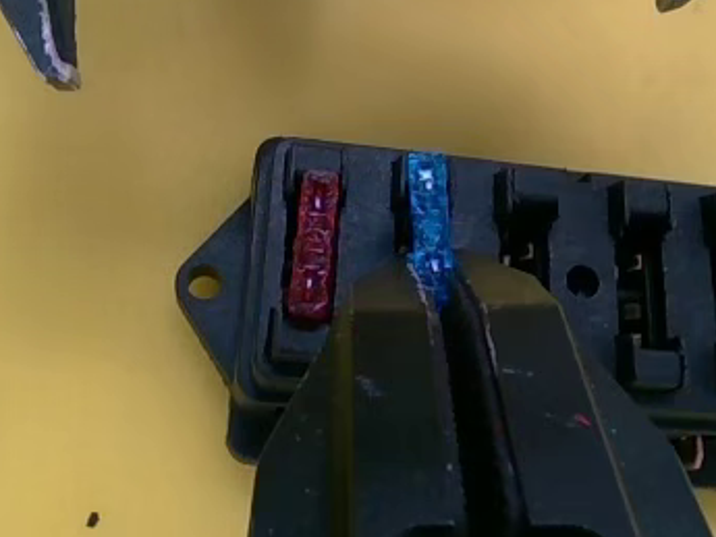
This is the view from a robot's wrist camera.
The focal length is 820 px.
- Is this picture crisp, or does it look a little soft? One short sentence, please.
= It looks a little soft, with fine details slightly smeared.
- what is distance of the blue fuse at (422, 200) to the camera
[mm] Leave out the unit.
= 111
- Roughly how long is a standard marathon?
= About 42.2 kilometres
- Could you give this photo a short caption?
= Gripper at a fuse box
- In this image, is the red fuse at (314, 245) over 300mm away from the camera?
= no
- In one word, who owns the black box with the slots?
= Unknown
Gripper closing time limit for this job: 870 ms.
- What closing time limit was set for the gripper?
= 870 ms
